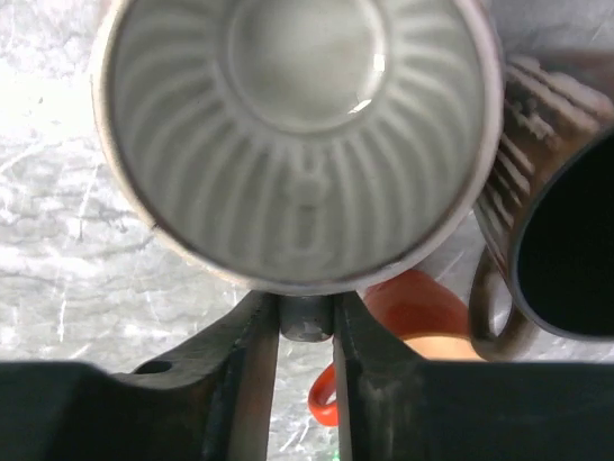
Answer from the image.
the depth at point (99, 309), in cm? approximately 22.6 centimetres
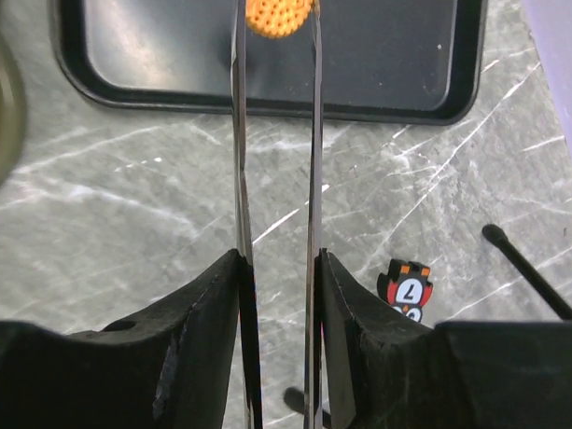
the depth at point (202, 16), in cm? approximately 27.3 centimetres
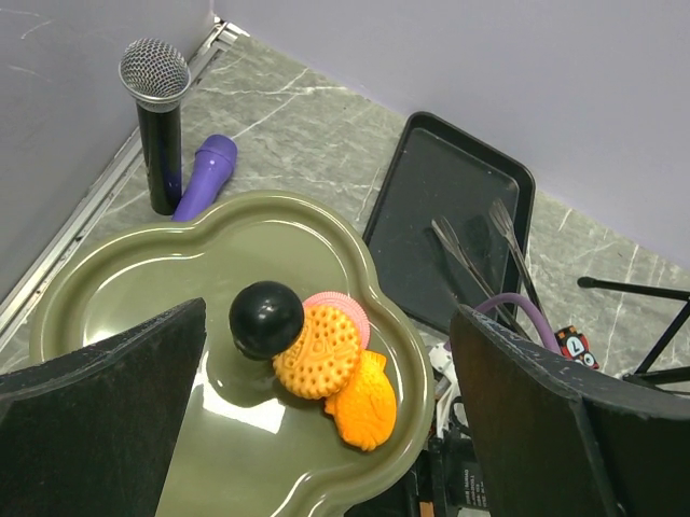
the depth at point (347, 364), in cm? approximately 20.7 centimetres
